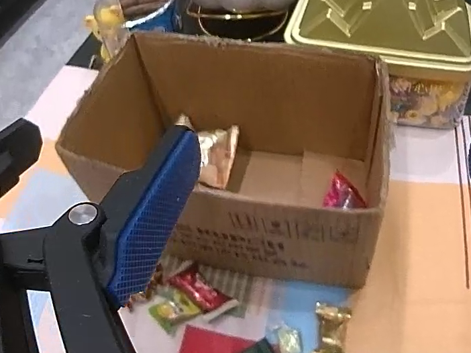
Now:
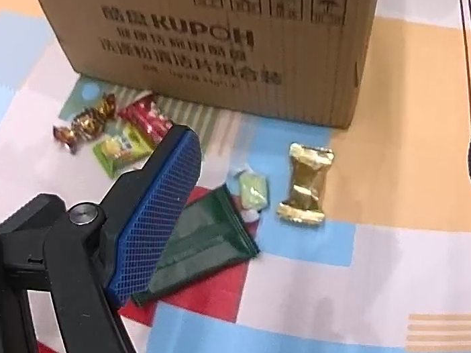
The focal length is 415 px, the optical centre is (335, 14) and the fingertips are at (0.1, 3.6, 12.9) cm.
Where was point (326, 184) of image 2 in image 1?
[347, 333]
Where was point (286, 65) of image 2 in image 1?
[311, 260]
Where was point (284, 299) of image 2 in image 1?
out of view
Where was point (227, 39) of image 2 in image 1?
[262, 245]
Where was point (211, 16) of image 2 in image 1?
[248, 234]
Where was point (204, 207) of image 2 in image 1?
out of view
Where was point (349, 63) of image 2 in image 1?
[361, 258]
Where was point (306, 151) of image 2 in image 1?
[329, 309]
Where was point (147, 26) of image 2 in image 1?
[192, 232]
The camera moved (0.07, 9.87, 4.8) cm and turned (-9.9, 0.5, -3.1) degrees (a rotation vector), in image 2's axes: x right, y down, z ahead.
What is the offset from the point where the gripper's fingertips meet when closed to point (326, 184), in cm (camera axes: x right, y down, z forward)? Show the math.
Same point in image 1: (347, 333)
Lens distortion: too large to triangulate
Depth by eye ≈ 25.9 cm
Right of the camera ≈ -0.6 cm
Down from the camera ≈ 11.3 cm
Offset = (right, down, depth) - fingertips = (-0.6, 11.3, 25.9) - (0.1, 3.6, 12.9) = (-0.7, 7.7, 13.0) cm
Between the fingers? no
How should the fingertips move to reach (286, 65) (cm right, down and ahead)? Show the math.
Same point in image 1: (311, 260)
Lens distortion: too large to triangulate
Depth by eye ≈ 23.9 cm
Right of the camera = (x - centre x) * depth / focal length = (286 - 335) * 23.9 / 415 = -2.8 cm
Down from the camera = (y - centre y) * depth / focal length = (65 - 14) * 23.9 / 415 = 2.9 cm
Offset = (right, down, depth) - fingertips = (-2.8, 2.9, 23.9) - (0.1, 3.6, 12.9) = (-2.9, -0.7, 11.0) cm
Between the fingers? no
